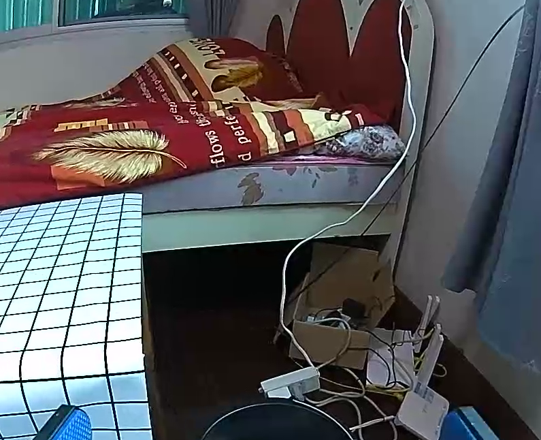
Operator: How far away from the viewer does the white router seen at (423, 411) sit? Reply in plain English.
Robot: Roughly 0.811 meters.
Operator: If I'm looking through this camera, how far away is pixel (108, 45)? Reply in plain English.
Robot: 2.044 meters from the camera.
Operator: Report the depth value at the bed seen at (97, 146). Reply in plain English.
Robot: Roughly 0.872 meters from the viewpoint.
Operator: So which is further, pixel (254, 268) or pixel (0, 428)? Reply in plain English.
Robot: Pixel (254, 268) sits farther back.
